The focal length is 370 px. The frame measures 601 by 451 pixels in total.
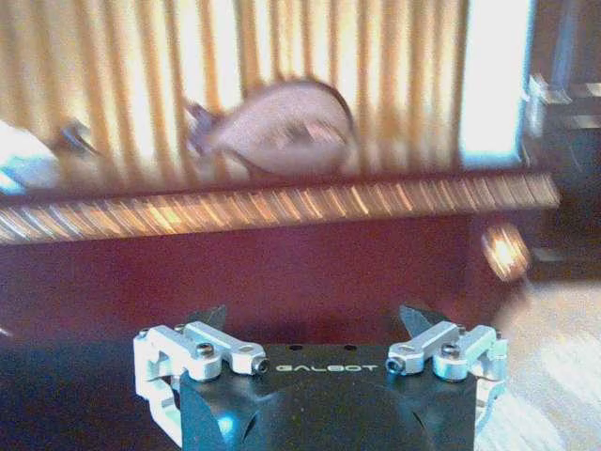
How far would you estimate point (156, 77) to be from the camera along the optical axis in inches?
83.40
